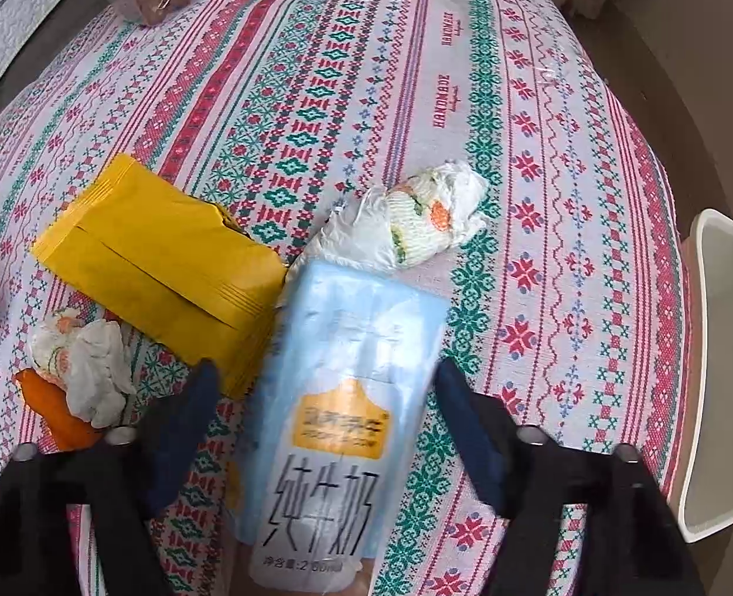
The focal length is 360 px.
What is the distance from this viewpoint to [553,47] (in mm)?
182

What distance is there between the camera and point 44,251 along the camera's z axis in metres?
0.13

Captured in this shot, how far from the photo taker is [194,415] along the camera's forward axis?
8.6 cm

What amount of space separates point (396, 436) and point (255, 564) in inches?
2.36

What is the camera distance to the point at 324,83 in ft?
0.59

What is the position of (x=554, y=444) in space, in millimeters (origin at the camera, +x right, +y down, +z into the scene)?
(47, 36, 75)

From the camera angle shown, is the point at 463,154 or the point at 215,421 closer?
the point at 215,421

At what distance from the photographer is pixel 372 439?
0.10 meters

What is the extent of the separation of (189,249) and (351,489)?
0.11 m

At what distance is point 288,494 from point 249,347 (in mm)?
65

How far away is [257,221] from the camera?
0.16m

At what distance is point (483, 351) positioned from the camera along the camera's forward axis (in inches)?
5.64

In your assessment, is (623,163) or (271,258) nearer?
(271,258)

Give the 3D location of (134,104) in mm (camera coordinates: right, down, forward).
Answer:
(-152, -128, 178)

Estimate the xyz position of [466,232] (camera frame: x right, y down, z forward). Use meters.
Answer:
(0.041, -0.026, 0.139)

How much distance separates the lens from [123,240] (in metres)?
0.13

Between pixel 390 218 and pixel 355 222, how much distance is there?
13mm

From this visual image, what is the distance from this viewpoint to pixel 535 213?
15.8 cm

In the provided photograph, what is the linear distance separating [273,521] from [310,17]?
0.28 m

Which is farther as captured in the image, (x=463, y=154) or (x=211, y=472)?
(x=463, y=154)

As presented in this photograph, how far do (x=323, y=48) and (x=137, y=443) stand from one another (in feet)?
0.74
